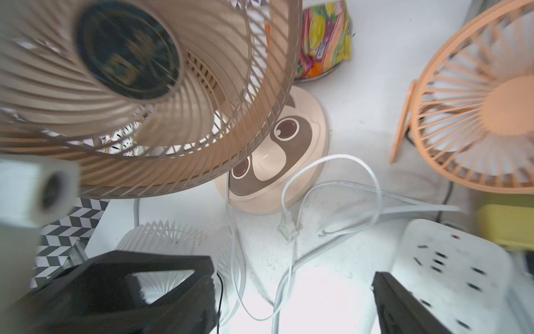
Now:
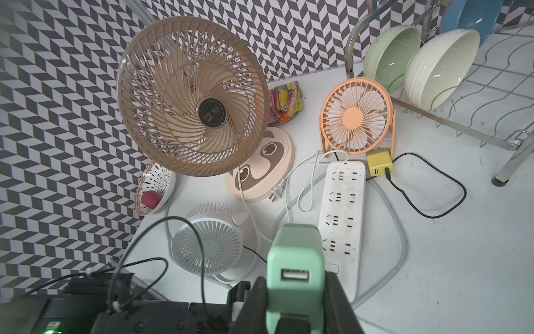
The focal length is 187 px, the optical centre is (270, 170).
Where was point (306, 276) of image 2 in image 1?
moved
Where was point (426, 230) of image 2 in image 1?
out of view
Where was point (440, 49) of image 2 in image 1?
out of view
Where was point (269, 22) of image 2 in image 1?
out of view
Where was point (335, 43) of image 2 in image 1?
out of view
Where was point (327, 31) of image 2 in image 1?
out of view
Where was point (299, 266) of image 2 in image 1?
moved
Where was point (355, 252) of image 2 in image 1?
out of view
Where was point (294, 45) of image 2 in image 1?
out of view
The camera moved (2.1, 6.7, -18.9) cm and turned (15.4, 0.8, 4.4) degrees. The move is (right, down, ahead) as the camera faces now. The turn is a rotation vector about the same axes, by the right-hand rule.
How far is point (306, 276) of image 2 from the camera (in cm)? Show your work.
In image 1: it moved, so can't triangulate
Estimated depth: about 7.7 cm
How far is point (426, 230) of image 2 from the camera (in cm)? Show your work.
In image 1: out of view, so can't triangulate
Estimated depth: about 28.5 cm
